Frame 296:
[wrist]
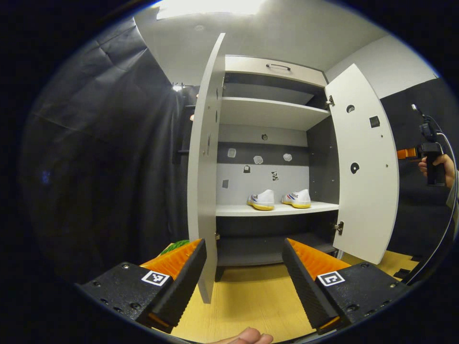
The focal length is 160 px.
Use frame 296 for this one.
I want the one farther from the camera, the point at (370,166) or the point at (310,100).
It would be the point at (310,100).

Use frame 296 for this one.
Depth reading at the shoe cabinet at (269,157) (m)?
It's about 0.760 m away.

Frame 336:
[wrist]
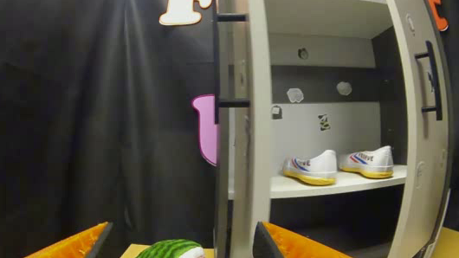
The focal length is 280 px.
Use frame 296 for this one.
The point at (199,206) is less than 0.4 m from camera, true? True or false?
true

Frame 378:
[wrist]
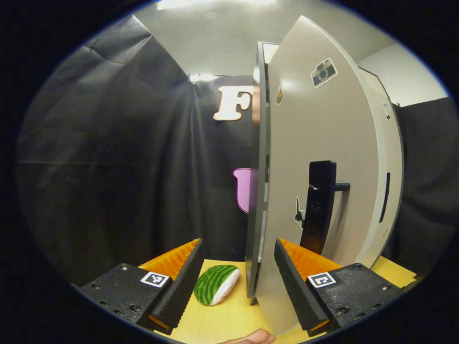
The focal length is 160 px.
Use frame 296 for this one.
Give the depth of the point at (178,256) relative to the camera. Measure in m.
I'd estimate 0.108 m.

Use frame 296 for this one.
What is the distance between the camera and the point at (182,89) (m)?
About 1.126 m from the camera.

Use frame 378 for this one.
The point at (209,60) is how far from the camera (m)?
The point at (209,60) sits about 0.806 m away.

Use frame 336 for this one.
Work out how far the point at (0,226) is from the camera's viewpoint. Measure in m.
I'd say 0.389 m.

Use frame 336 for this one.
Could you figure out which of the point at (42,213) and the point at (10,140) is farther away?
the point at (42,213)

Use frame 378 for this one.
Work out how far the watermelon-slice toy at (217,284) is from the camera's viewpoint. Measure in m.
Close to 0.405 m.

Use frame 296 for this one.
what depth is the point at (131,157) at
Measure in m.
It's 0.681 m away.

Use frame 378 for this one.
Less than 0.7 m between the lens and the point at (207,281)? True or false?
true

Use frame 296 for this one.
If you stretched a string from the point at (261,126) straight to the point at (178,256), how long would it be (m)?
Just about 0.783 m.

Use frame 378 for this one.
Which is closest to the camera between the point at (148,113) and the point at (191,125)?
Looks like the point at (148,113).

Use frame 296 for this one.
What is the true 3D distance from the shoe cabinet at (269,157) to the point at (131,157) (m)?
The distance is about 0.725 m.

